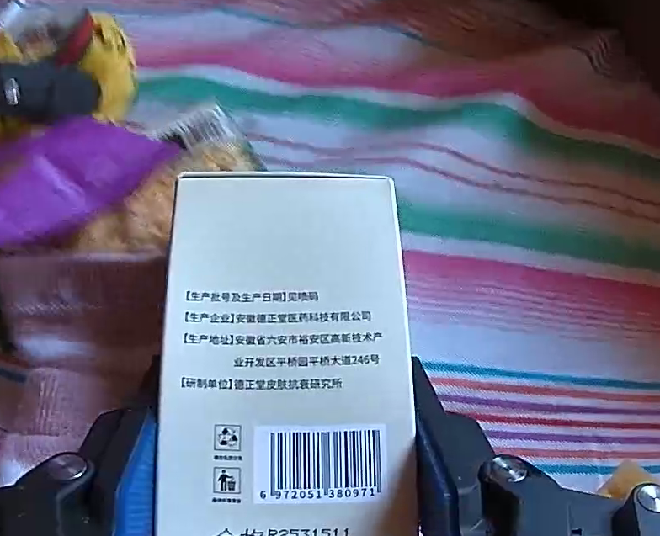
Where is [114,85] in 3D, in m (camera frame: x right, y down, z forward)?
(-0.081, -0.068, 0.174)

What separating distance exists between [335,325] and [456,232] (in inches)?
3.68

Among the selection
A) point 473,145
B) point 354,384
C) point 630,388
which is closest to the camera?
point 354,384

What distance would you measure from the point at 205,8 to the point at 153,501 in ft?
0.704

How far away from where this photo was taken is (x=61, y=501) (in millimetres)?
65

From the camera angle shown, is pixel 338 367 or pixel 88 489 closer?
pixel 88 489

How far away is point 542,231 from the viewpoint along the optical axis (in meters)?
0.182

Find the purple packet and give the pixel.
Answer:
(61, 182)

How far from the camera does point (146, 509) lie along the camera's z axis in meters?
0.080

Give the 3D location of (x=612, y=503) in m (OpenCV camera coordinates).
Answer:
(0.049, 0.041, 0.073)

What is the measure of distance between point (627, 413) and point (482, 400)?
57mm

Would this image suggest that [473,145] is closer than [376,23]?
Yes

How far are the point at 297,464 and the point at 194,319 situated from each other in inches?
1.32

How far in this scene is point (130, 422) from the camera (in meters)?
0.086

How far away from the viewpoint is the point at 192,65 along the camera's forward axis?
0.660ft

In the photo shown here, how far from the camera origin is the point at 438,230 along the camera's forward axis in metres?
0.179

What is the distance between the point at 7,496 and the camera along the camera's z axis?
6.3 cm

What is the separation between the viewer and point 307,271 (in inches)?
4.07
